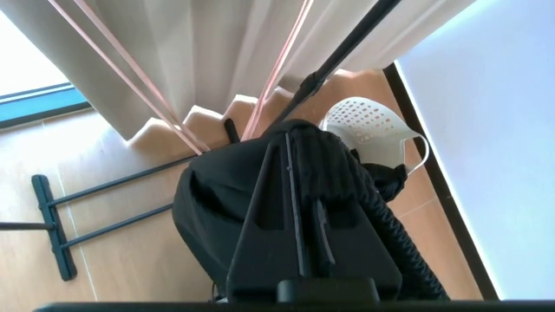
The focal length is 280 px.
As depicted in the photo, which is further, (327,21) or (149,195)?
(149,195)

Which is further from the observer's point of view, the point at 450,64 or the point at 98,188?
the point at 450,64

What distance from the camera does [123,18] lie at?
58.8 centimetres

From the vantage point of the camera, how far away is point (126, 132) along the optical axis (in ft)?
3.582

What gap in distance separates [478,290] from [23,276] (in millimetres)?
2113

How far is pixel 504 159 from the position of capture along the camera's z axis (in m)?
1.253

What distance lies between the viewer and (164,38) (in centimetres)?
69.4

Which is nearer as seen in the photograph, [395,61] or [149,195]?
[149,195]

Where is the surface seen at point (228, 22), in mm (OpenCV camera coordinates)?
(-115, -332, 718)

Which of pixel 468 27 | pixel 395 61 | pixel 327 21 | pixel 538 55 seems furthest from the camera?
pixel 395 61

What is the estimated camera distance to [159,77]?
32.54 inches

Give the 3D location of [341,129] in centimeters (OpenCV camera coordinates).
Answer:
(34.5, -13.0, 146.7)

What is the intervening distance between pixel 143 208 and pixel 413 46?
148.9cm

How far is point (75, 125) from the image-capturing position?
115.9 cm

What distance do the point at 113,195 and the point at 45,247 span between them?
0.932ft

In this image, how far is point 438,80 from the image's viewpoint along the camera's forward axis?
1404mm

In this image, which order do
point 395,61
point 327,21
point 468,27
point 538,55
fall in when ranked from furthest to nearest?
point 395,61, point 468,27, point 538,55, point 327,21

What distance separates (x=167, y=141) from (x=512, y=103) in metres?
1.457

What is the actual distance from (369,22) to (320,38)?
2.150ft

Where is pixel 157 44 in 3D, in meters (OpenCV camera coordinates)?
(-0.289, -0.272, 0.703)

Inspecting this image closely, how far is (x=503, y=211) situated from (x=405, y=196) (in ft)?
1.405

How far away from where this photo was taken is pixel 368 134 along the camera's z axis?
1403mm

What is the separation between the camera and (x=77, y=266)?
3.512ft
